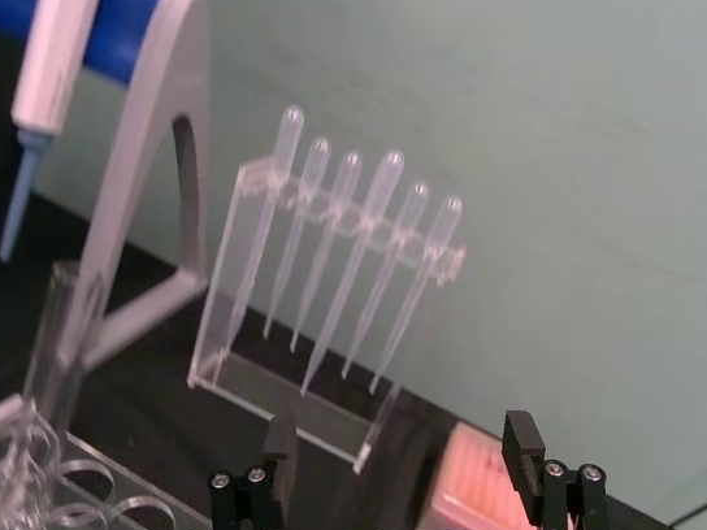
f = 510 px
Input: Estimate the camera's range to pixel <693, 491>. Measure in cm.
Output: 74.6 cm
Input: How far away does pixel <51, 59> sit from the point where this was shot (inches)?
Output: 12.7 in
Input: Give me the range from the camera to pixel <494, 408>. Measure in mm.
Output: 828 mm
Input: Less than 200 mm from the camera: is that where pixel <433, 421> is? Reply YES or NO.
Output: NO
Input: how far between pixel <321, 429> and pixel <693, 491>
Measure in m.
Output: 0.662 m
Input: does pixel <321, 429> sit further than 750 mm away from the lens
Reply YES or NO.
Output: NO
